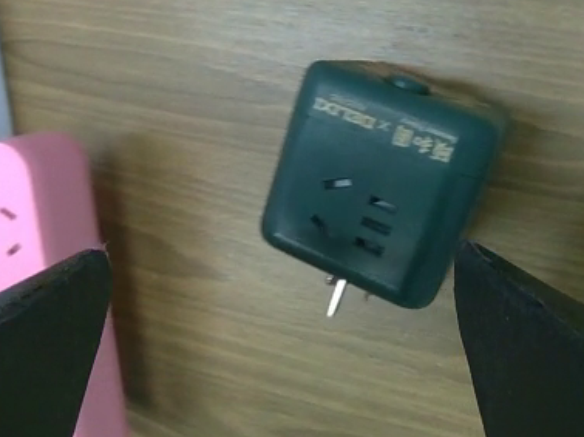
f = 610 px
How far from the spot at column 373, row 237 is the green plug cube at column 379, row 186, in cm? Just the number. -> 1.5
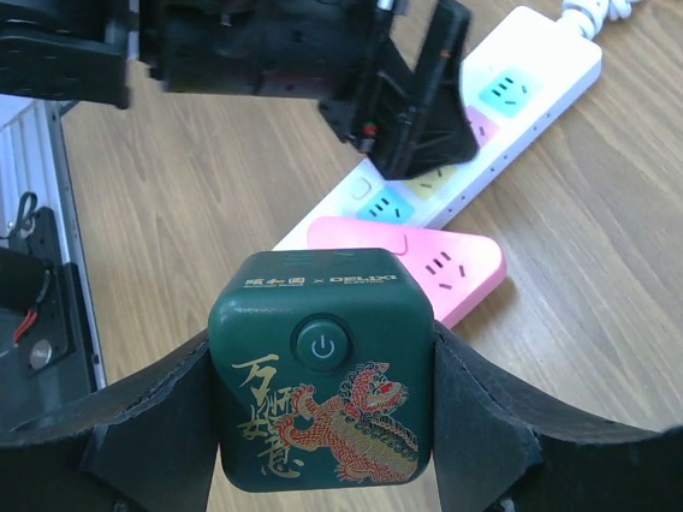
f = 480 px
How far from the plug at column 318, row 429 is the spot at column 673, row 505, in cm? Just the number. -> 8.9
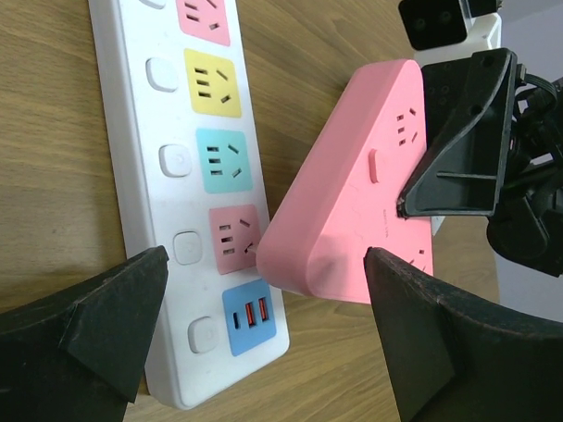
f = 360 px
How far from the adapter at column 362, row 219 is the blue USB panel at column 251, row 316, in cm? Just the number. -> 8.0
